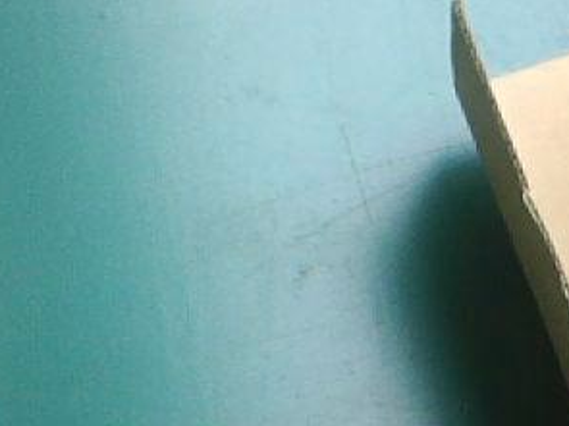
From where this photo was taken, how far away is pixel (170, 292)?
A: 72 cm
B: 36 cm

B: 36 cm

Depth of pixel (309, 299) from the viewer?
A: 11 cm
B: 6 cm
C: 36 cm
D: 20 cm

C: 36 cm

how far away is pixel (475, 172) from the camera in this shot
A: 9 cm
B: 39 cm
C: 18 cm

B: 39 cm

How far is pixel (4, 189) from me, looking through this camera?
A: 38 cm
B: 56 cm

A: 38 cm

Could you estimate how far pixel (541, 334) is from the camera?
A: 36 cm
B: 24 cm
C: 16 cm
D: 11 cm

A: 36 cm

